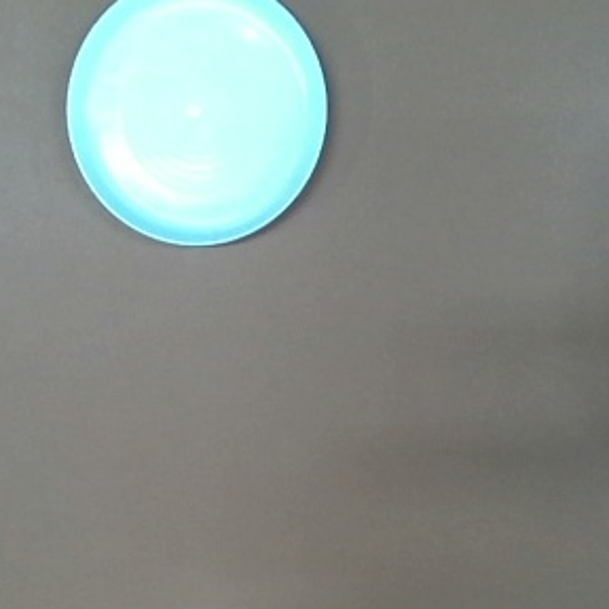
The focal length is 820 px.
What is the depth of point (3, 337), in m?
0.640
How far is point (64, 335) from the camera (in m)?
0.636
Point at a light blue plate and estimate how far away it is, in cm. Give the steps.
Pixel: (197, 91)
Endpoints: (68, 108), (326, 108)
Apparent size = 326 - 68 = 258 px
Physical size: about 18.5 cm
Distance = focal length * physical size / apparent size = 820 * 18.5 / 258 = 58.8 cm
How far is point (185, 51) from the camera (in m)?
0.583
